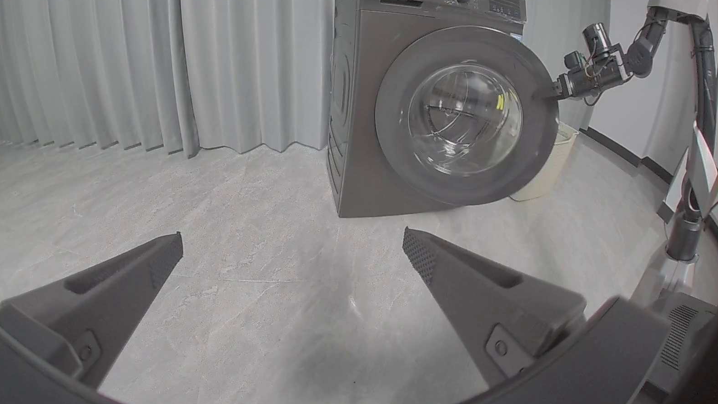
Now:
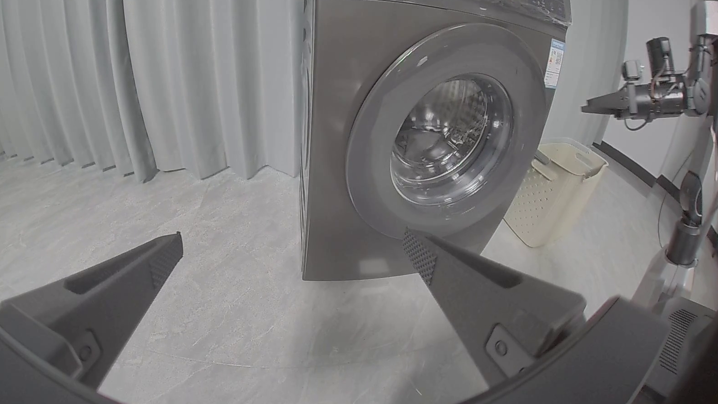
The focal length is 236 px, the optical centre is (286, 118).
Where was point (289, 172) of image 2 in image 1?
[316, 146]
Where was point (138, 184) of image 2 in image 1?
[184, 160]
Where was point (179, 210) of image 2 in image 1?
[227, 177]
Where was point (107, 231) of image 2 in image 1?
[165, 196]
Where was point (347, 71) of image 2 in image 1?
[376, 54]
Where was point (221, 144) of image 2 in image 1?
[258, 124]
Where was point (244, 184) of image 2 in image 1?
[279, 156]
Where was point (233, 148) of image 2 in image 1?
[269, 126]
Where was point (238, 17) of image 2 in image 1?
[279, 19]
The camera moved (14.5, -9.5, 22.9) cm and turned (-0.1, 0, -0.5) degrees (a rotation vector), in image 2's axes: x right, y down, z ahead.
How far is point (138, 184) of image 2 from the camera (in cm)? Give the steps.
In image 1: (184, 160)
Lens distortion: too large to triangulate
Estimated depth ≈ 98.6 cm
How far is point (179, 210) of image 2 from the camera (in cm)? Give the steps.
In image 1: (227, 177)
Lens distortion: too large to triangulate
Estimated depth ≈ 85.8 cm
